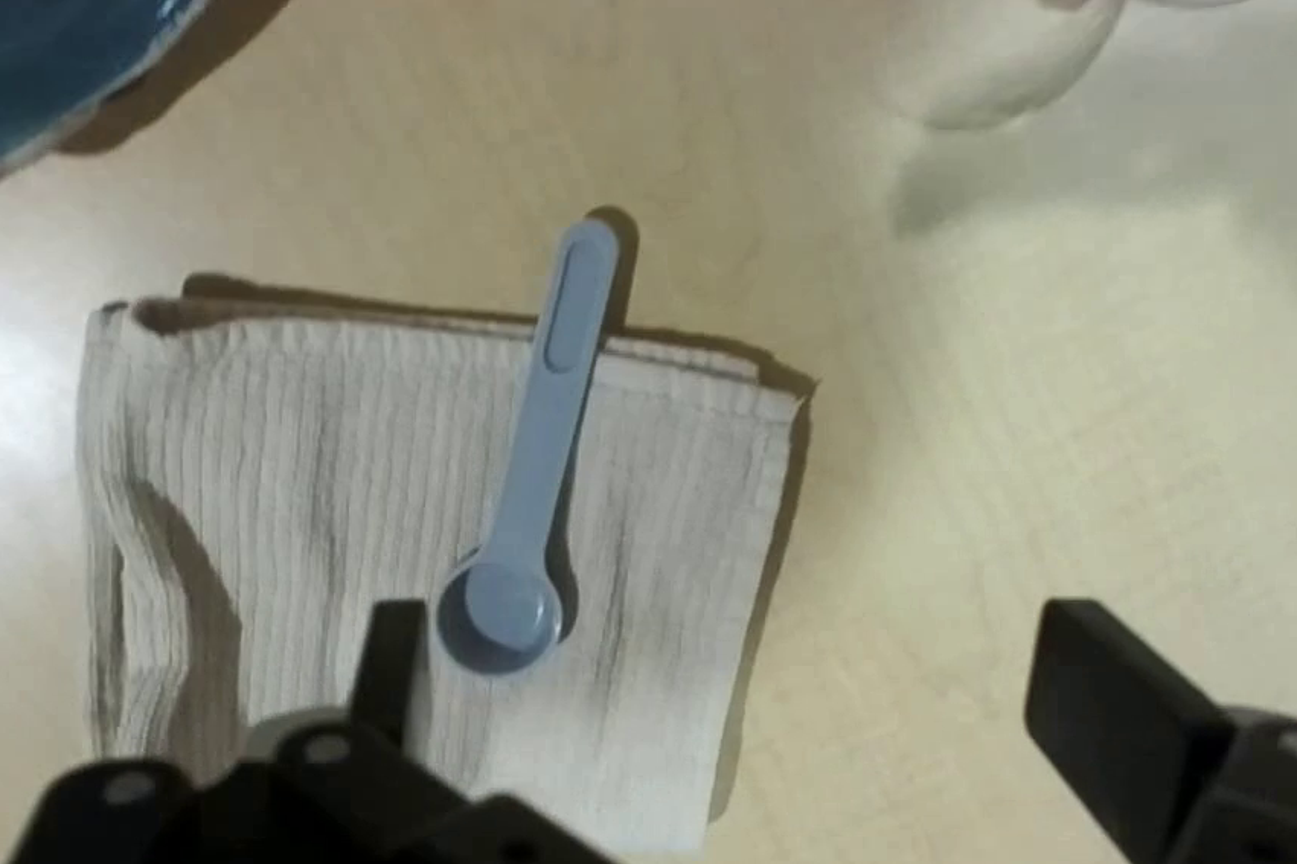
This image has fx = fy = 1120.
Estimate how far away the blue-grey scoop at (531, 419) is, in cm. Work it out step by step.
Actual span: about 13.8 cm
Endpoints: (491, 675), (559, 248)
Apparent span = sqrt((559 - 491)^2 + (675 - 248)^2) = 432 px
Distance = focal length * actual span / apparent span = 1120 * 13.8 / 432 = 35.8 cm
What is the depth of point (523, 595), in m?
0.365
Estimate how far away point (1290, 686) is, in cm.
40.1
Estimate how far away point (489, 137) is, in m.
0.338
